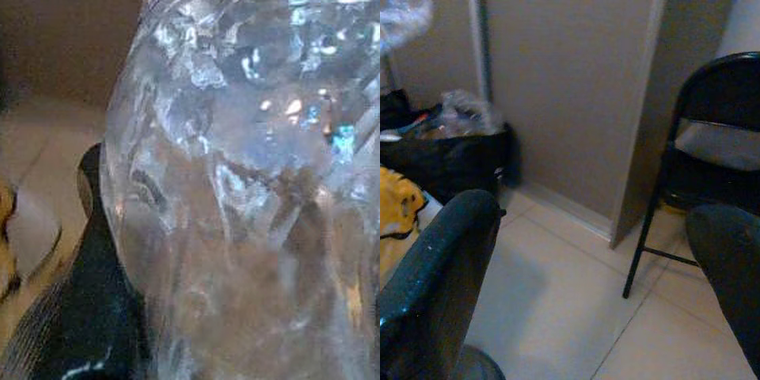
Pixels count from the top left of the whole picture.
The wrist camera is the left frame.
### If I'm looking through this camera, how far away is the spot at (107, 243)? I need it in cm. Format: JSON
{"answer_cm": 7.1}

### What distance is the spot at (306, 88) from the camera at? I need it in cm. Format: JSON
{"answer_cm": 6.9}

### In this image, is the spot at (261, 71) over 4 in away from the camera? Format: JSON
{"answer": false}

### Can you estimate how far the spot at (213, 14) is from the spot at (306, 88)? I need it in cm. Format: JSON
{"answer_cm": 1.9}

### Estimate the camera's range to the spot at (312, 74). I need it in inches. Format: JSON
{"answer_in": 2.8}

